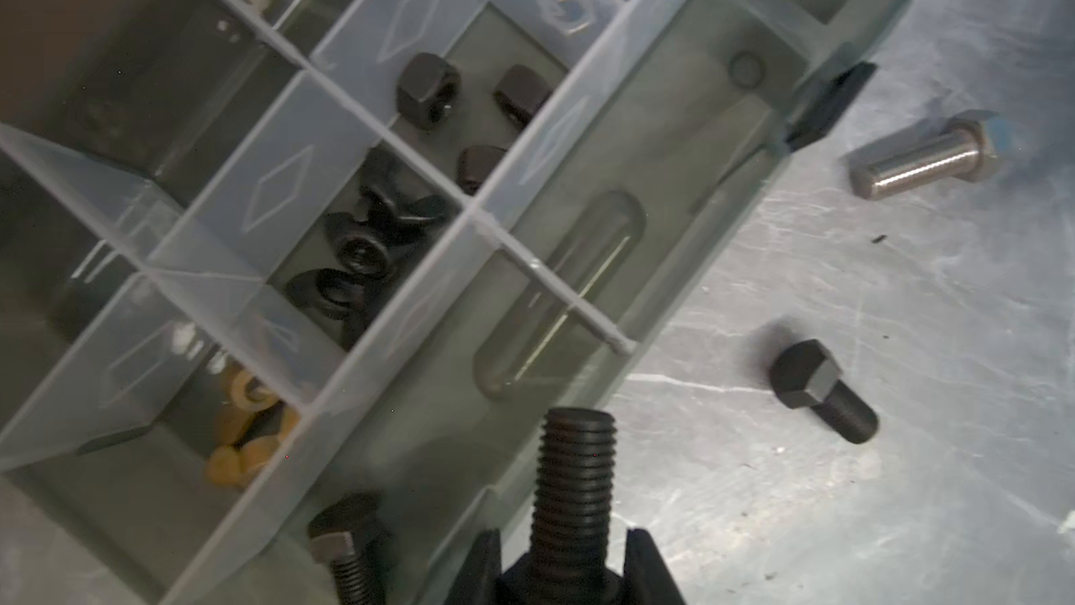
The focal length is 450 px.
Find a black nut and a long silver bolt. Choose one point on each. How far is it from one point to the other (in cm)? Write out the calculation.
Black nut: pixel (429, 83), depth ≈ 16.5 cm
Long silver bolt: pixel (973, 147), depth ≈ 17.5 cm
Offset in the image plane ≈ 21.0 cm
Depth offset = 17.5 - 16.5 = 1.0 cm
Total distance = √(offset in the image plane² + depth offset²) = √(21.0² + 1.0²) = 21.0 cm
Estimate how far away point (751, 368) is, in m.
0.190
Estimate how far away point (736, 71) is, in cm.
19.1
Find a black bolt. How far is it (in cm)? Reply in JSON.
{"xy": [808, 384], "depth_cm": 16.6}
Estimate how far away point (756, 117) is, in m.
0.191
